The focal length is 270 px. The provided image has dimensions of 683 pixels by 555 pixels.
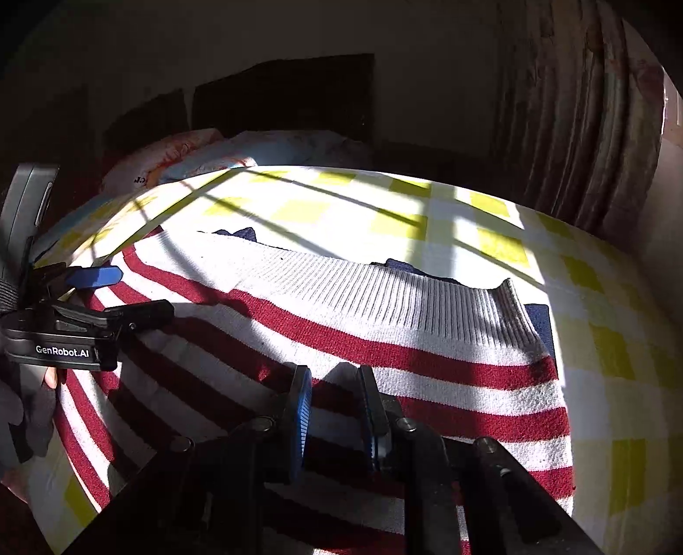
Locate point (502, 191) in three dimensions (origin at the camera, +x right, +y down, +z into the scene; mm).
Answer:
(730, -404, 1025)

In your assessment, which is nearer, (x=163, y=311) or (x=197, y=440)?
(x=197, y=440)

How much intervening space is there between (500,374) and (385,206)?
0.739 feet

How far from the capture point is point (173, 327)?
0.466 ft

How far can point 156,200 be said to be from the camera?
0.372 m

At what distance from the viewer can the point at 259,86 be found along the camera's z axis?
140.5 cm

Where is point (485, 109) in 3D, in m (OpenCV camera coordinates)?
(0.793, -0.942, 1.120)

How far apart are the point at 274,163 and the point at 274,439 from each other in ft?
3.342

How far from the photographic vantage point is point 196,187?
1.285 ft

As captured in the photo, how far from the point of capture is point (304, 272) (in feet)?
0.596

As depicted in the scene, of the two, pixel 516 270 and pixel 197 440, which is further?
pixel 516 270

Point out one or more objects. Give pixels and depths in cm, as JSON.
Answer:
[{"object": "navy garment", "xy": [540, 319], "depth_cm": 14.7}]

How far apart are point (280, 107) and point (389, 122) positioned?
688 mm

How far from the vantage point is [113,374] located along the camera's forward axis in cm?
11.5

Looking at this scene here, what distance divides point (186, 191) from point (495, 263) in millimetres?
450

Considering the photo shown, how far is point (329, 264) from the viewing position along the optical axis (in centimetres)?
18.9

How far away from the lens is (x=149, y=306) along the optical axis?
0.140 meters

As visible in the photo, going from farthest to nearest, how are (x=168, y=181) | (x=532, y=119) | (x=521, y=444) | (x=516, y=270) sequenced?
(x=168, y=181)
(x=532, y=119)
(x=516, y=270)
(x=521, y=444)
